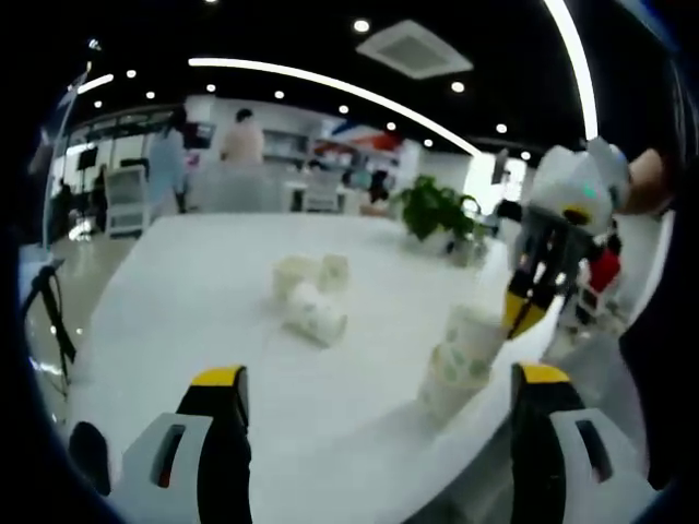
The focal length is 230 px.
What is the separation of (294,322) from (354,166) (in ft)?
13.18

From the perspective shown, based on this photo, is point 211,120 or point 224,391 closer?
point 224,391

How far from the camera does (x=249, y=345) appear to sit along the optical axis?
0.931 ft

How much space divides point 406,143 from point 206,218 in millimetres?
6523

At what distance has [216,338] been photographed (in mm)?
272

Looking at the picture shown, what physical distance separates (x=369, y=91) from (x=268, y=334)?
167.51 inches

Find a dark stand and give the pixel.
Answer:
(49,311)

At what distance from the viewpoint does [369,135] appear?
5.38m

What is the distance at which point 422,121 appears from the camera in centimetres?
402.8

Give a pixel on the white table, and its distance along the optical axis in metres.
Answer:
(197, 295), 0.344 metres

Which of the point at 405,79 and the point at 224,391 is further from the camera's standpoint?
the point at 405,79

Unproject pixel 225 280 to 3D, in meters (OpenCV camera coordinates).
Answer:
(-0.314, 0.024, 0.421)

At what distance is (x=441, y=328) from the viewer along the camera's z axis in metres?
0.44

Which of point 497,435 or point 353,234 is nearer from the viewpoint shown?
point 497,435

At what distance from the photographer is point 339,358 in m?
0.31

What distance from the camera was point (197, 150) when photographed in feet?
6.42

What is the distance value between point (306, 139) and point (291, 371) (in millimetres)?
5468

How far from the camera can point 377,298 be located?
0.50 meters

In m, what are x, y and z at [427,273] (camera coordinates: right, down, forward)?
(0.167, 0.014, 0.715)

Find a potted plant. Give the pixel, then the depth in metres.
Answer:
(435, 207), 0.791 metres
